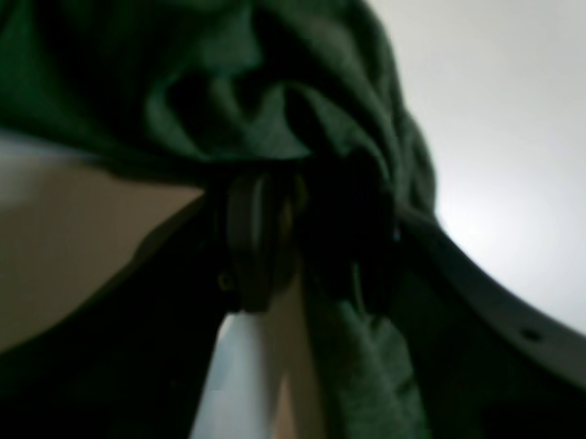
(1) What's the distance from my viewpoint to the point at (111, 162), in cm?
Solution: The camera is 9.1 cm from the point at (111, 162).
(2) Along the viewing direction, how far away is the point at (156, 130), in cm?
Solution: About 9.2 cm from the camera.
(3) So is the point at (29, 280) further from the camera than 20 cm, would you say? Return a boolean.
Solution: false
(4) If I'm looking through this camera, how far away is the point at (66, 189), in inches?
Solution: I'd say 3.7 in.
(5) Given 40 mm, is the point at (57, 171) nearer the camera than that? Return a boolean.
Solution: false
